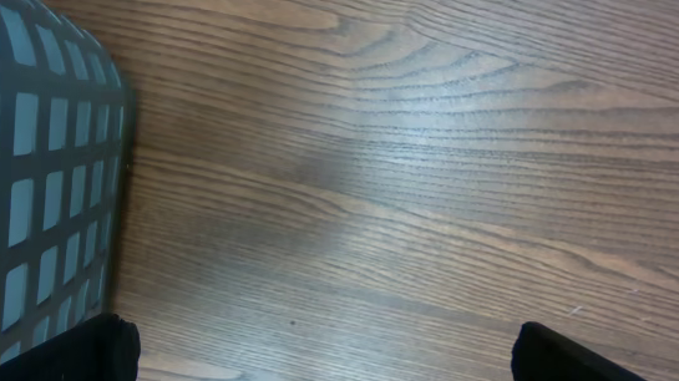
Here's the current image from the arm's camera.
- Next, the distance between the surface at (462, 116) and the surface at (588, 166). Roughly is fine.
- approx. 4in
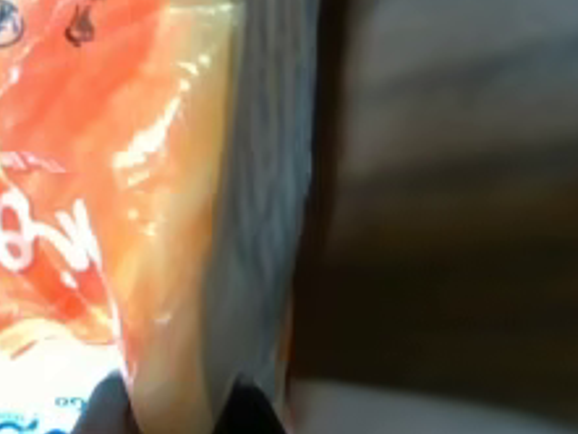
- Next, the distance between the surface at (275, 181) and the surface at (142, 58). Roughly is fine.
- approx. 1in
